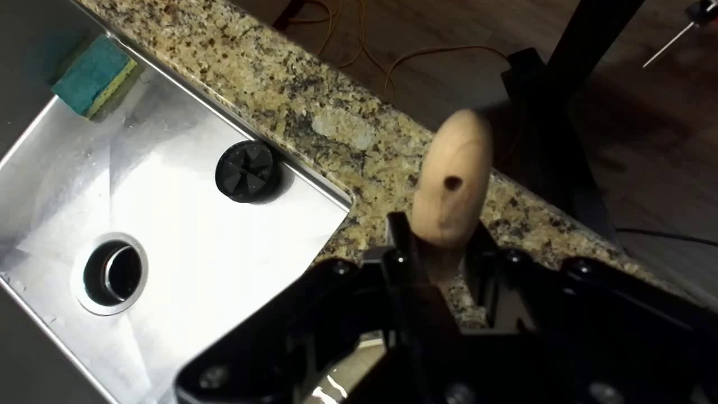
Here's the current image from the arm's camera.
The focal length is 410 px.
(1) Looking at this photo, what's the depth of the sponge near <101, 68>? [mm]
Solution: 600
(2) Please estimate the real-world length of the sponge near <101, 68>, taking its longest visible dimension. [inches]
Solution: 4.3
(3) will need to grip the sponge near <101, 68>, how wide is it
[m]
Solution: 0.074
